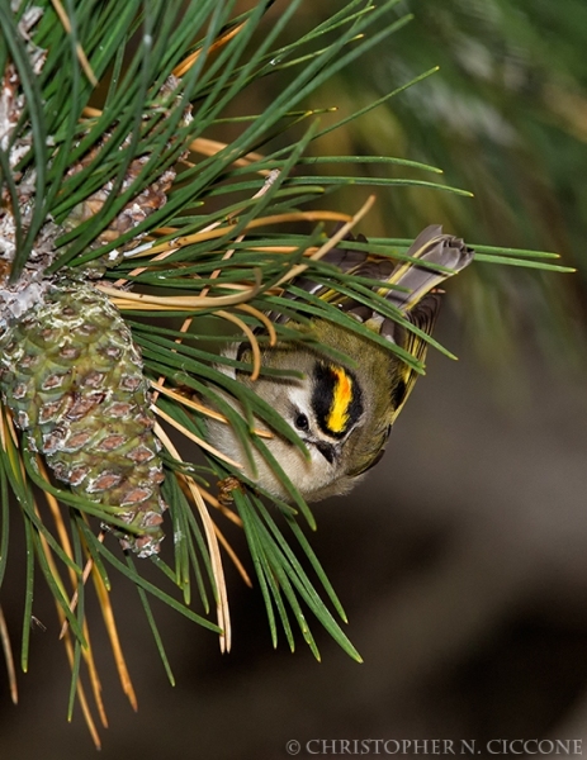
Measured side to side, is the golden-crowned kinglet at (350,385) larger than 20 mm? yes
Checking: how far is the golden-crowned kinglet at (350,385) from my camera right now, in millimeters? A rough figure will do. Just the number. 367
